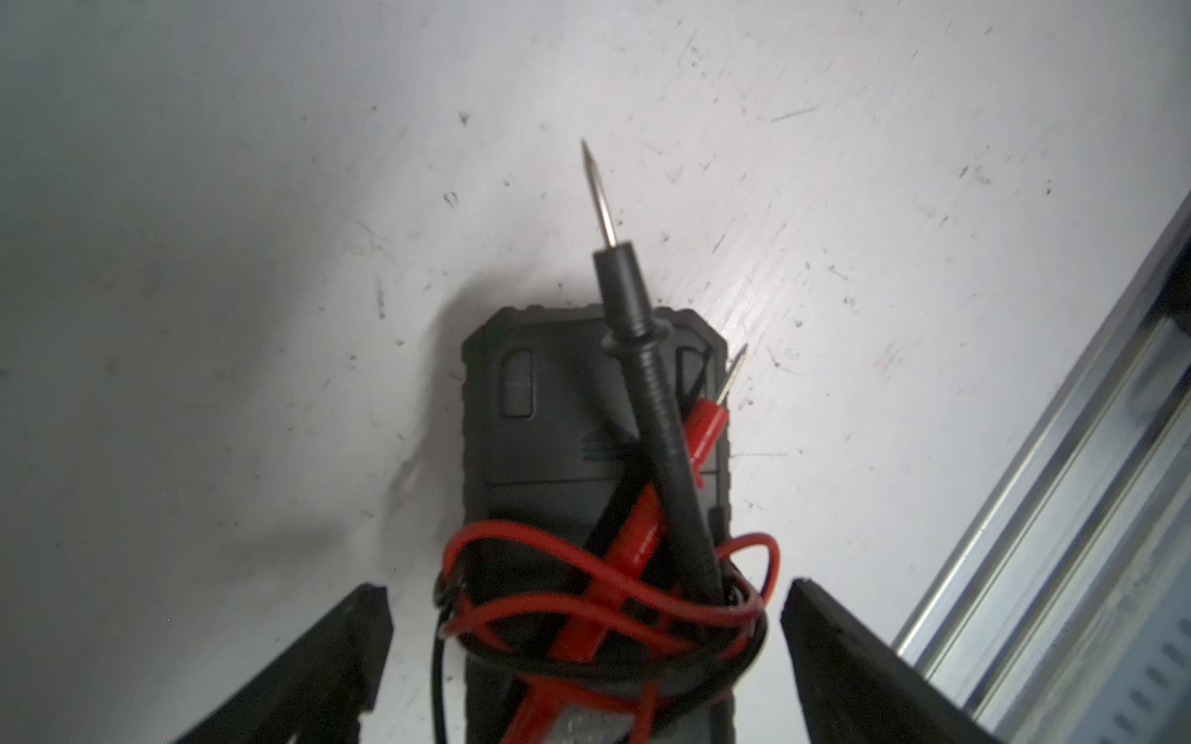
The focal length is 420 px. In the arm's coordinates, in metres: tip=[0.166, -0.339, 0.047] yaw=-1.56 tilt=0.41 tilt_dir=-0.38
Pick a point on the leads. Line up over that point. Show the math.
Leads: pixel (489, 534)
Going straight down, the gripper lands at: (588, 599)
Error right in the image ≈ -0.022 m
Error up in the image ≈ 0.019 m
Image right, in the arm's axes = (cos(yaw), sin(yaw)) = (cos(-1.56), sin(-1.56)) = (0.011, -1.000)
Image up, in the arm's axes = (-sin(yaw), cos(yaw)) = (1.000, 0.011)
Move = error right × image right + error up × image up = -0.022 × (0.011, -1.000) + 0.019 × (1.000, 0.011) = (0.019, 0.022) m
New position = tip + move = (0.166, -0.339) + (0.019, 0.022) = (0.185, -0.317) m
Distance to move = √(0.019² + 0.022²) = 0.029 m
Already lined up (within 0.02 m)? 0.029 ≥ 0.02, so no
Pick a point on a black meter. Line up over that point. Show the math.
Black meter: pixel (535, 418)
Going straight down, the gripper lands at: (588, 599)
Error right in the image ≈ -0.012 m
Error up in the image ≈ 0.040 m
Image right, in the arm's axes = (cos(yaw), sin(yaw)) = (cos(-1.56), sin(-1.56)) = (0.011, -1.000)
Image up, in the arm's axes = (-sin(yaw), cos(yaw)) = (1.000, 0.011)
Move = error right × image right + error up × image up = -0.012 × (0.011, -1.000) + 0.040 × (1.000, 0.011) = (0.040, 0.012) m
New position = tip + move = (0.166, -0.339) + (0.040, 0.012) = (0.206, -0.327) m
Distance to move = √(0.040² + 0.012²) = 0.042 m
Already lined up (within 0.02 m)? 0.042 ≥ 0.02, so no
